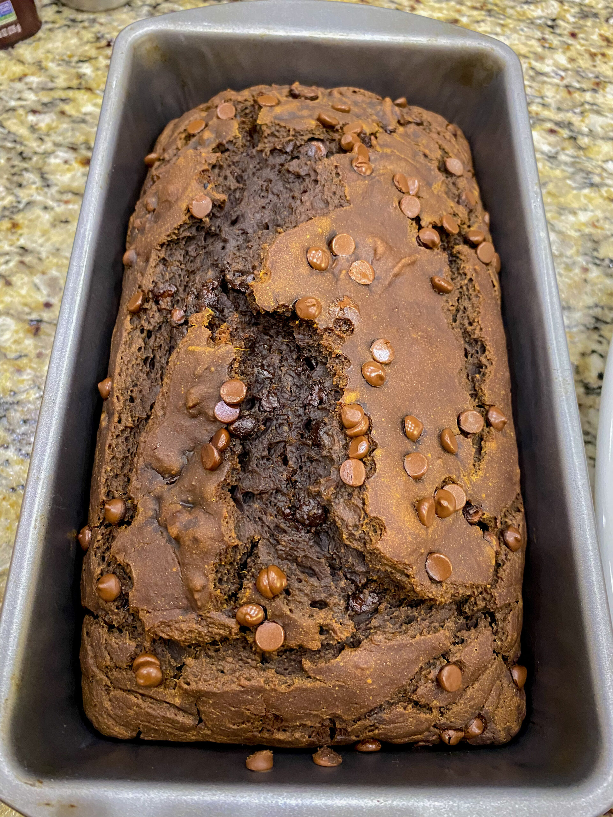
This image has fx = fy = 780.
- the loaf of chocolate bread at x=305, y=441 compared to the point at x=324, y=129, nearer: loaf of chocolate bread at x=305, y=441
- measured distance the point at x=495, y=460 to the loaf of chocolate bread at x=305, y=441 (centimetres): 5.9
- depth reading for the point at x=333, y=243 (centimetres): 22.7
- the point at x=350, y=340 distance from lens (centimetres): 21.8
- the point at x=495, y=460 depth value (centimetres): 23.2
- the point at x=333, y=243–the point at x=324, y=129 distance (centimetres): 5.0
